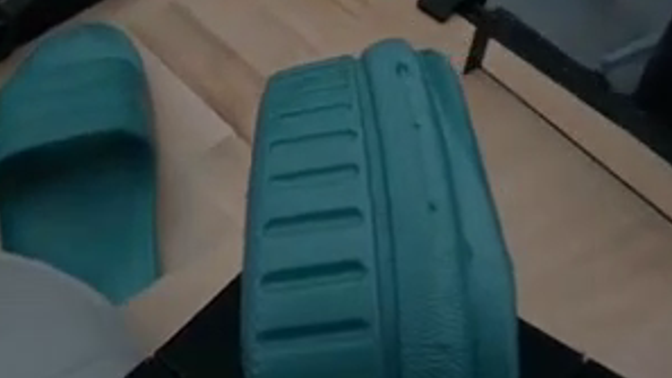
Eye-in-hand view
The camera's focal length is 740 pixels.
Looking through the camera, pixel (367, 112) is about 9.2 centimeters away.
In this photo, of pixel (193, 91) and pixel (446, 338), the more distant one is pixel (193, 91).
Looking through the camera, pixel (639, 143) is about 50.6 centimeters away.
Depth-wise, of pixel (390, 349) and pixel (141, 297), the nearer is pixel (390, 349).
